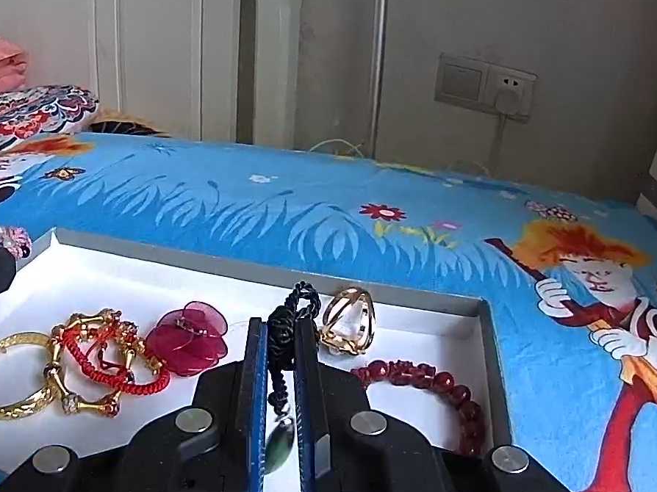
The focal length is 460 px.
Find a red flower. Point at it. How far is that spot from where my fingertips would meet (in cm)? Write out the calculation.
Where the fingertips would meet: pixel (282, 348), depth: about 12.9 cm
Red flower: pixel (386, 213), depth: about 39.8 cm
Ahead = object depth - fingertip depth = 39.8 - 12.9 = 26.9 cm
Right of the fingertips: about 9.6 cm
Down from the fingertips: about -4.6 cm
Straight-line distance = sqrt(ahead^2 + right^2 + down^2) = sqrt(26.9^2 + 9.6^2 + (-4.6)^2) = 28.9 cm
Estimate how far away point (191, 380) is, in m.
0.220
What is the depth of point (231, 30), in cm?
81.3
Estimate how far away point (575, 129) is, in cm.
65.4
